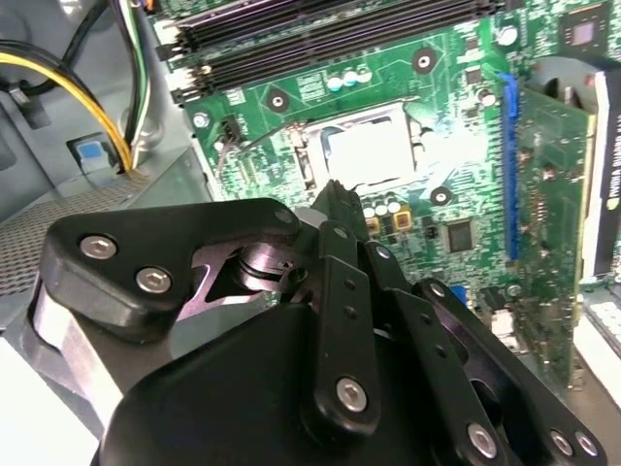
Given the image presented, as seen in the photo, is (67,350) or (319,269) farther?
(319,269)

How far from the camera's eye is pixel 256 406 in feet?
0.204

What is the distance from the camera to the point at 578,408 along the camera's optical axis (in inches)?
7.50

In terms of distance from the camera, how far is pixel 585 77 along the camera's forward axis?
0.131 m

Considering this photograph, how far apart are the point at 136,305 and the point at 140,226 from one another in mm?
22

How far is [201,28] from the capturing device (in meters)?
0.179

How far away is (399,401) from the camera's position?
0.076 metres

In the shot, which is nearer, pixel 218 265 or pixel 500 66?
pixel 218 265

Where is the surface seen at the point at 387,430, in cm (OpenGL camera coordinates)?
(1.4, -3.6, -6.8)

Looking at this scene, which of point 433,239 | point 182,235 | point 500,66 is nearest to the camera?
point 182,235

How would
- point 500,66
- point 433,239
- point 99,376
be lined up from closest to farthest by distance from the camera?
point 99,376 → point 500,66 → point 433,239

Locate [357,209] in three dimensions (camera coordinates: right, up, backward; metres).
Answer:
(0.019, 0.009, -0.153)

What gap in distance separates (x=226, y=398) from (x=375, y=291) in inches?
2.32

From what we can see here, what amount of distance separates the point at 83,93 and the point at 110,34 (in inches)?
1.92

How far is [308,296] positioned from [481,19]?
0.160 meters

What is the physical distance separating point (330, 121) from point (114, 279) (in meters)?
0.154

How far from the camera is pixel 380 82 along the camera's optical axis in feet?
0.633

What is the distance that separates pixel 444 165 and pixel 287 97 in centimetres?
9.4

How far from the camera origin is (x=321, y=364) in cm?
6.6

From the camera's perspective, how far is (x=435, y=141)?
0.206 m

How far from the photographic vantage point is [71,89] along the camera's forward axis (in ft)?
0.540

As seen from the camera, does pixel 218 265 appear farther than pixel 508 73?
No

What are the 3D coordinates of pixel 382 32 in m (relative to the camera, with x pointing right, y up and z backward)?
(0.034, 0.093, -0.179)
